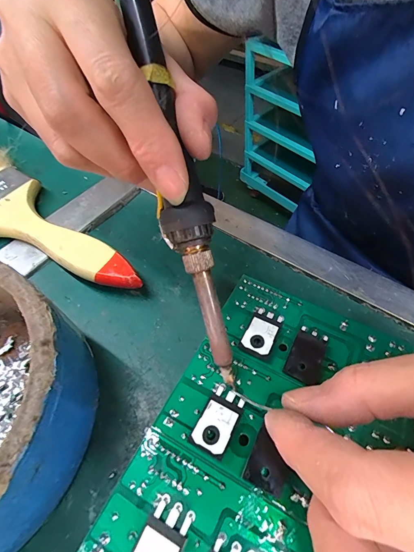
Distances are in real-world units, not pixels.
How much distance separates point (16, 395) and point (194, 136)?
0.156m

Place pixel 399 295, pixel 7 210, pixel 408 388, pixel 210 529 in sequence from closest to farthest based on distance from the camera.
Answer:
pixel 408 388 → pixel 210 529 → pixel 399 295 → pixel 7 210

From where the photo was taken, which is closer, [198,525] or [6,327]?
[198,525]

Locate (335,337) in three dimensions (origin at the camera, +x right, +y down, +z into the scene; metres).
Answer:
(0.065, 0.030, 0.160)

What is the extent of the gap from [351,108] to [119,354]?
7.93 inches

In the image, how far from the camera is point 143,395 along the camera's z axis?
18.1 centimetres

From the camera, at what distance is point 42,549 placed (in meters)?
0.153

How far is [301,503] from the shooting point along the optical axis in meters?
0.126

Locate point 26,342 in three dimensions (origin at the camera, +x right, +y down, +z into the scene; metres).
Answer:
(-0.100, 0.036, 0.197)

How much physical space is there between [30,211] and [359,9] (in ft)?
0.784

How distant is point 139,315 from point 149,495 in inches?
3.74

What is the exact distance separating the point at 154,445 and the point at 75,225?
0.162 metres

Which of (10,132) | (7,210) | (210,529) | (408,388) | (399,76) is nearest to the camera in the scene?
(408,388)

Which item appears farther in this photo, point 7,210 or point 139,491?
point 7,210

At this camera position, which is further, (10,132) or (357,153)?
(10,132)

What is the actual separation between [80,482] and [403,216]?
0.231 m

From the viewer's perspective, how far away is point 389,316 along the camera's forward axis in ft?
0.615

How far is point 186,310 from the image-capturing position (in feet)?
0.671

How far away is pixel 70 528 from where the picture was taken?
15.5cm

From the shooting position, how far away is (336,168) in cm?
22.0

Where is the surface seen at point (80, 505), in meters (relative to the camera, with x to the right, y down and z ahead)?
(-0.053, 0.098, 0.159)

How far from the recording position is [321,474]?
0.085 meters

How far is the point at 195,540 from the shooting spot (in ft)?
0.410
